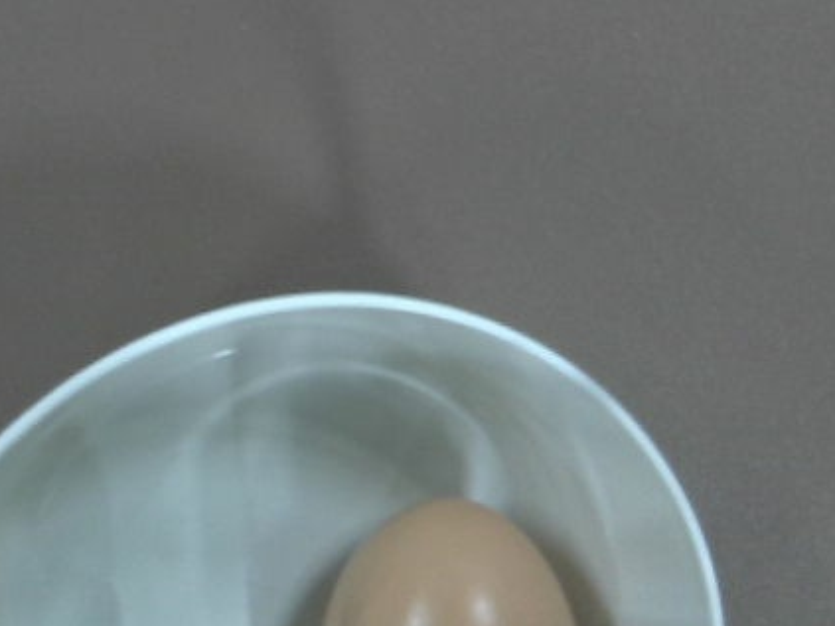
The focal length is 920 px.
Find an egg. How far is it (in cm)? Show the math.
Position in the image: (449, 593)
Opposite edges: (336, 588), (561, 588)
Span in pixels = 561 - 336 = 225 px
True span ≈ 3.9 cm
Distance = focal length · true span / span in pixels = 920 · 3.9 / 225 = 15.9 cm
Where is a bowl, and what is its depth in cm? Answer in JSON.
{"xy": [162, 520], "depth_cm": 17.1}
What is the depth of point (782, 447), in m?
0.181
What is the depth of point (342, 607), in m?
0.154
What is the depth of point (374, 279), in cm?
17.8
